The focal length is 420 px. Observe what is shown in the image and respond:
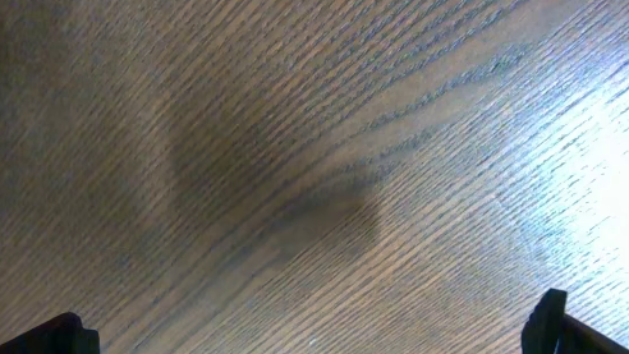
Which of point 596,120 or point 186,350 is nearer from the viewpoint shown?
point 596,120

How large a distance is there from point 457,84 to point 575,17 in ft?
0.123

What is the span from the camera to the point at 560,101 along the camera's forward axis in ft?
0.434

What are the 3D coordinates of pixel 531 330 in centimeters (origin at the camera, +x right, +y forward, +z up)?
(4.6, 8.9, -3.2)

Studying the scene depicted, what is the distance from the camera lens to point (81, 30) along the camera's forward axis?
13.1 centimetres

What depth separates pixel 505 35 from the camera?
0.421ft

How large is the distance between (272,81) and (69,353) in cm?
9.3

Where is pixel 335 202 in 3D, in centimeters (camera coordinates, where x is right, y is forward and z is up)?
(0.7, 14.3, -0.9)

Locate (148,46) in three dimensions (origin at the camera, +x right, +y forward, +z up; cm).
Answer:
(-5.4, 13.2, 4.2)

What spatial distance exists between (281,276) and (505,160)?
85mm

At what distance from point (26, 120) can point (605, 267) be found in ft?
0.675

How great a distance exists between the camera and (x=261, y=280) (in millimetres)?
151

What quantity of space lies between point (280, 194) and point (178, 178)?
3.6cm

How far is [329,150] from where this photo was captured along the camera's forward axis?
5.44 inches

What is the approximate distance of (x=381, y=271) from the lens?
0.148 meters

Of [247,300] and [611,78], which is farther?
[247,300]

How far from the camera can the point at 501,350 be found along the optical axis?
0.154 meters

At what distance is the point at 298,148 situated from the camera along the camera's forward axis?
13.8cm

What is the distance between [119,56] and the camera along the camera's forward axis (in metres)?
0.133

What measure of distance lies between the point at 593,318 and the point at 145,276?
16.3 cm
